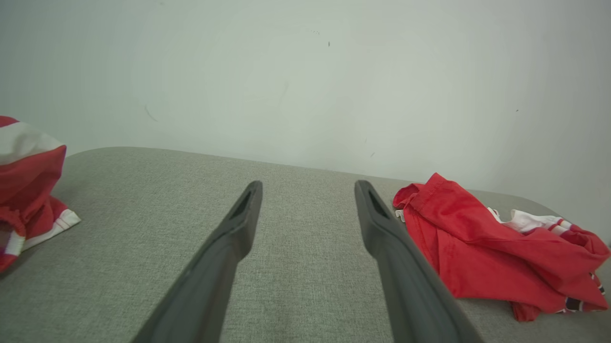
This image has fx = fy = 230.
Prompt: Give the depth of the pale wall at pixel (306, 75) relative to the camera. In millimetres, please.
Response: 521 mm

Prompt: In three-dimensional space, how far apart are the pale wall at pixel (306, 75) and the spot at (140, 55) (millimetres)?
Response: 351 mm

Prompt: Is the spot at (451, 175) more than 1600 mm from where the picture was taken?
Response: no

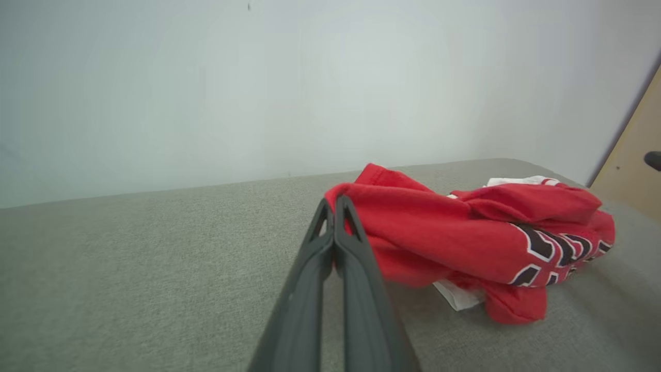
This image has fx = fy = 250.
Prompt: Give the depth of the garment at pixel (464, 243) relative to the camera. In millimetres, please.
Response: 135 mm

Prompt: In three-dimensional space, how far apart are the garment at pixel (464, 243) and the spot at (432, 323) (millimetres)?
Response: 85 mm

Prompt: Is the spot at (224, 56) more than 200 mm from where the picture was taken?
Response: yes

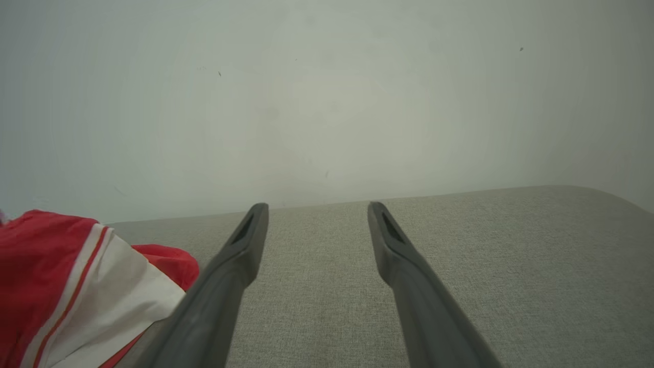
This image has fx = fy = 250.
Prompt: Give the depth of the spot at (478, 97) relative to the camera. In millimetres, please.
Response: 437 mm

Prompt: In three-dimensional space, how far apart are the spot at (539, 115) and the spot at (360, 210) (millimetres)?
Response: 368 mm

Prompt: Is the spot at (281, 328) more than 300 mm from where the picture was taken?
Response: no

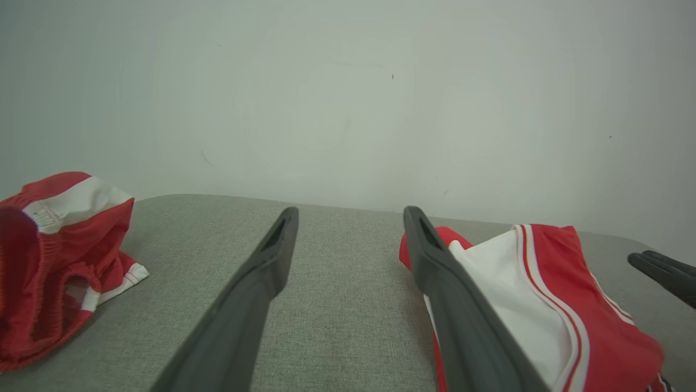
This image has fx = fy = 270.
Prompt: Give the depth of the garment at pixel (522, 294) relative to the camera. In millimetres, please.
Response: 190 mm

Prompt: In three-dimensional space, how far apart are the spot at (339, 259) and the garment at pixel (522, 294) (millimetres)?
Response: 181 mm

Prompt: Is the spot at (306, 280) more than 610 mm from where the picture was taken?
Response: no

